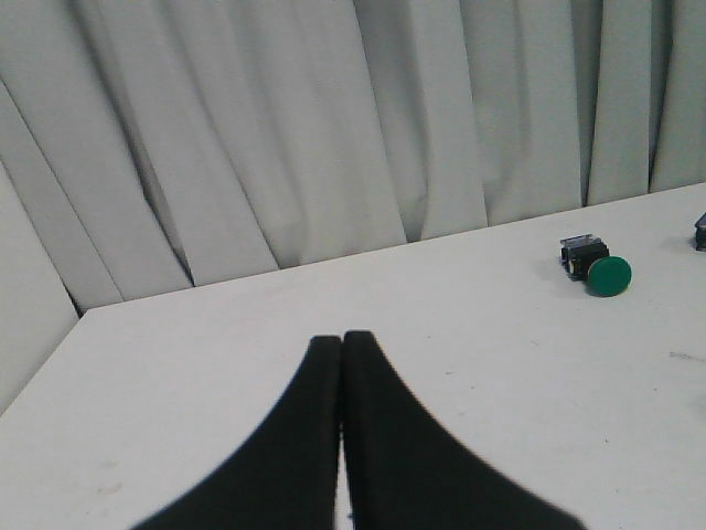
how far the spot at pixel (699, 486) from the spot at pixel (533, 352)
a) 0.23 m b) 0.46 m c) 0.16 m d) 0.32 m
c
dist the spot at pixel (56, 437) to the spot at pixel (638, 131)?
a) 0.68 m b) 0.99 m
a
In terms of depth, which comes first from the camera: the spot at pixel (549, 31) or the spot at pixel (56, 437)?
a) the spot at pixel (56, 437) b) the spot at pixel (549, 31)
a
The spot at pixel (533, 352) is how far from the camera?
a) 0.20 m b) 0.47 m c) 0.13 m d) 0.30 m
b
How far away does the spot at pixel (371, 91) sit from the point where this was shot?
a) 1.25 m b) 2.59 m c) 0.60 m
c
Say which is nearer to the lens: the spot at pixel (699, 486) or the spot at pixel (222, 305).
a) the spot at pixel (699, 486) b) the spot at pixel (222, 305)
a
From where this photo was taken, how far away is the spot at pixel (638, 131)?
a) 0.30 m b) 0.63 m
b
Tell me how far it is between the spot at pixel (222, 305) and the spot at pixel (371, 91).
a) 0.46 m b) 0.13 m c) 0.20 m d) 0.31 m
d
